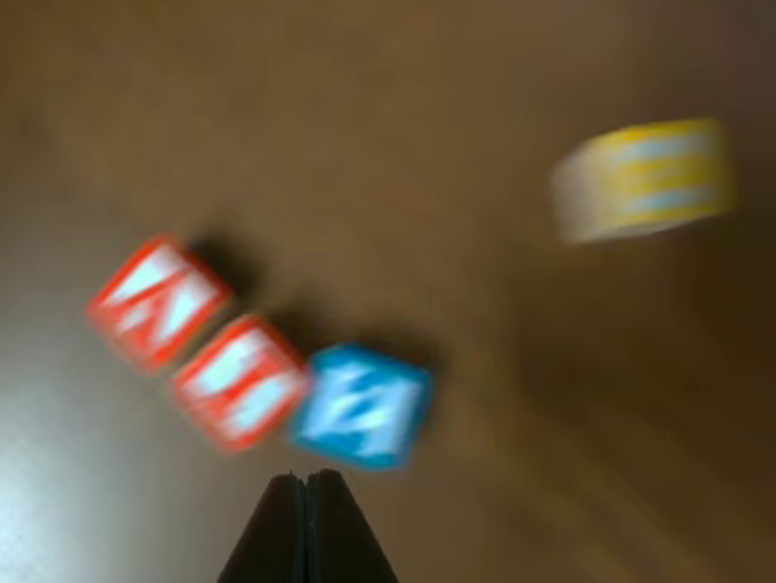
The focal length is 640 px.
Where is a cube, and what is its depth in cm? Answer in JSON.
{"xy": [356, 421], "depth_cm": 18.3}
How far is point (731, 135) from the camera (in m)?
0.224
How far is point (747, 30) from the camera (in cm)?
22.8
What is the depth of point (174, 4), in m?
0.230
